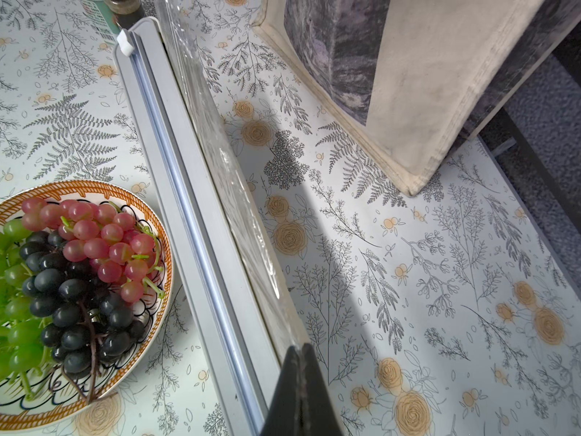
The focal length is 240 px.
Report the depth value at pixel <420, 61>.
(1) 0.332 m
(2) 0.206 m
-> 2
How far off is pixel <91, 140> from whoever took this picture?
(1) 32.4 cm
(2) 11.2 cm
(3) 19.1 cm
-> 1
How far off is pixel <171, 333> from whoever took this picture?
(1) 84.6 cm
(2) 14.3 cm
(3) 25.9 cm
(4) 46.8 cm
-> 3
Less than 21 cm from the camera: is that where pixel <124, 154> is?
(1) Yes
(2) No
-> 2
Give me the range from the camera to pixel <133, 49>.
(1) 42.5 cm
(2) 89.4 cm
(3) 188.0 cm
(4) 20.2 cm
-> 4
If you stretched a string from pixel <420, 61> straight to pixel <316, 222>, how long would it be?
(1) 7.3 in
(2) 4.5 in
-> 1
